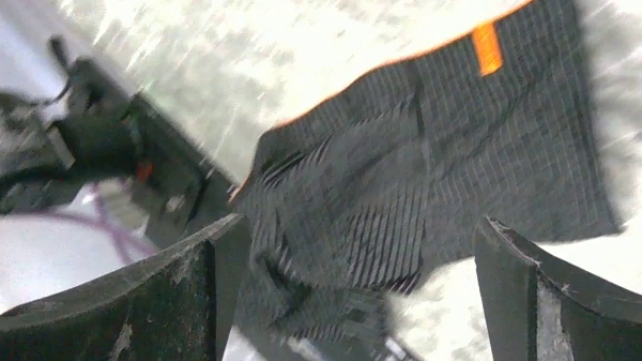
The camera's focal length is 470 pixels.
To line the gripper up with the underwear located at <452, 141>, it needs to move 49 millimeters right.
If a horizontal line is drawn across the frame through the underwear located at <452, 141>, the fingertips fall below it.
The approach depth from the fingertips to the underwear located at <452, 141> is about 111 millimeters.
